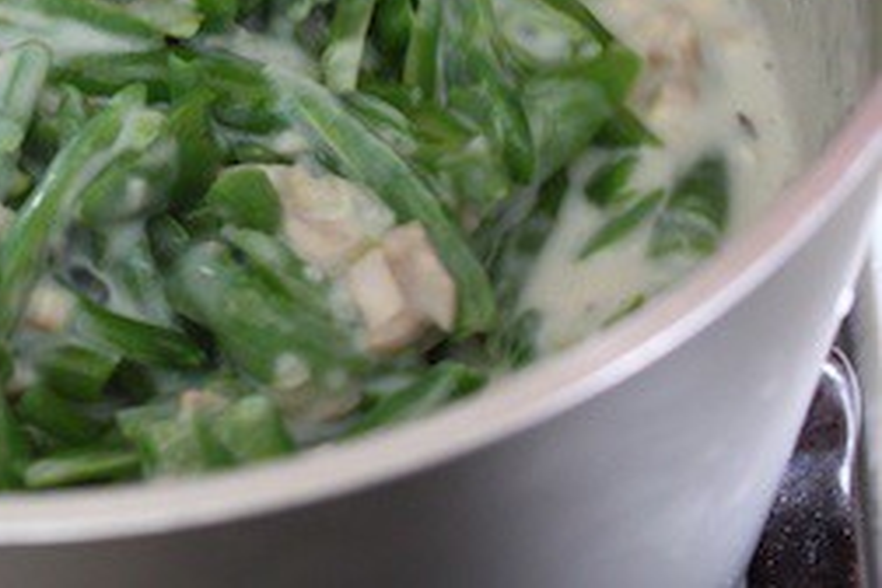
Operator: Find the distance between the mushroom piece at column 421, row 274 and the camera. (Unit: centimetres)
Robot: Roughly 53.4cm
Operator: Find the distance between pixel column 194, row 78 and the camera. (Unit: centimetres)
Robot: Roughly 56.6cm
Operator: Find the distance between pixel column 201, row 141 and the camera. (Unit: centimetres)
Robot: Roughly 55.4cm
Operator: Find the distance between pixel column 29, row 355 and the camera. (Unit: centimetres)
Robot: Roughly 53.1cm
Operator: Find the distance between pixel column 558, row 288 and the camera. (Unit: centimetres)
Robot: Roughly 55.7cm
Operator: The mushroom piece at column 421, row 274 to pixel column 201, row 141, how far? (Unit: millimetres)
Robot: Roughly 41mm
